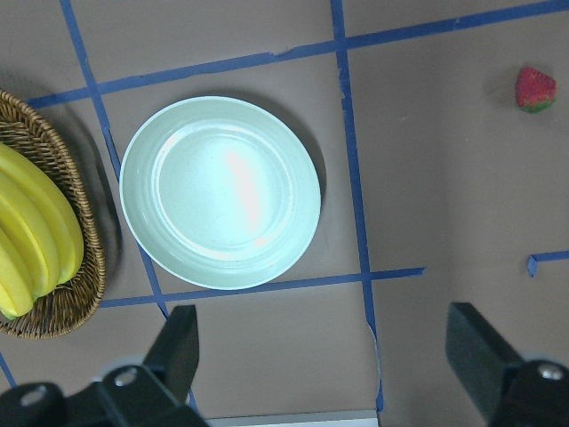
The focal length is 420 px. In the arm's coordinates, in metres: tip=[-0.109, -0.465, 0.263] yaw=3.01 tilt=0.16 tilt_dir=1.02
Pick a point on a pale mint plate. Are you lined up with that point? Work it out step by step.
Pale mint plate: pixel (220, 189)
Spot straight below the gripper: (326, 159)
Error right in the image ≈ -0.106 m
Error up in the image ≈ -0.029 m
Image right, in the arm's axes = (cos(yaw), sin(yaw)) = (cos(3.01), sin(3.01)) = (-0.991, 0.131)
Image up, in the arm's axes = (-sin(yaw), cos(yaw)) = (-0.131, -0.991)
Move = error right × image right + error up × image up = -0.106 × (-0.991, 0.131) + (-0.029) × (-0.131, -0.991) = (0.109, 0.015) m
Target = tip + move = (-0.109, -0.465) + (0.109, 0.015) = (0.000, -0.450) m
Distance to move = √(0.109² + 0.015²) = 0.110 m
Lined up (within 0.02 m)? 0.110 ≥ 0.02, so no
